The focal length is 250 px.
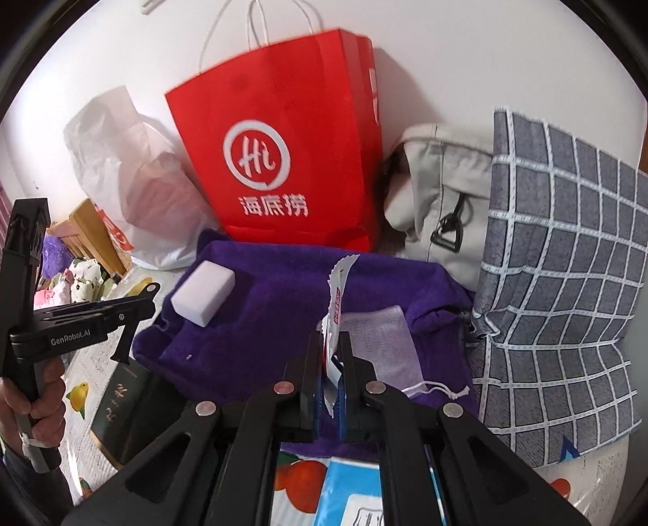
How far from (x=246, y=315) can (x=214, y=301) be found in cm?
4.3

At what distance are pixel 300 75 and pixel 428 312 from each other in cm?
25.2

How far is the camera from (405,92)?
0.816 ft

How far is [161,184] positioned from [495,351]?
0.462 meters

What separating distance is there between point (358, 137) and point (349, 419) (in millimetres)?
221

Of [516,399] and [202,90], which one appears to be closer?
[516,399]

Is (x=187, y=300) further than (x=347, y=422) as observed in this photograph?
Yes

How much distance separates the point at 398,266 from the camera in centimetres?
27.1

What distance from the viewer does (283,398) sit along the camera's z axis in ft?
0.219

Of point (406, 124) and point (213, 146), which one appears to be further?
point (406, 124)

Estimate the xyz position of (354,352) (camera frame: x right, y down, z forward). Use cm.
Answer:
(2.8, 8.3, 22.1)

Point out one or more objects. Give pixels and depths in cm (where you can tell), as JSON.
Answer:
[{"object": "beige bag", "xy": [441, 194], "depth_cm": 22.7}, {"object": "sheer mesh drawstring pouch", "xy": [381, 344]}, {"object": "dark booklet", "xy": [121, 405]}, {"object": "red paper bag", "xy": [283, 154], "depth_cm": 23.8}, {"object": "white sponge block", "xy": [203, 291], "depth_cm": 28.1}]

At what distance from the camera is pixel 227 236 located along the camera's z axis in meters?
0.370

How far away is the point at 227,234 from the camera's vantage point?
0.372 metres

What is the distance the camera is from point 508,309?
0.175 meters

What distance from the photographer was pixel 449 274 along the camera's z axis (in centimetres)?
24.6

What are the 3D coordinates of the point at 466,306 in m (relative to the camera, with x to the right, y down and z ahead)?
(0.144, 0.042, 0.219)

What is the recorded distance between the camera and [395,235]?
0.337 metres
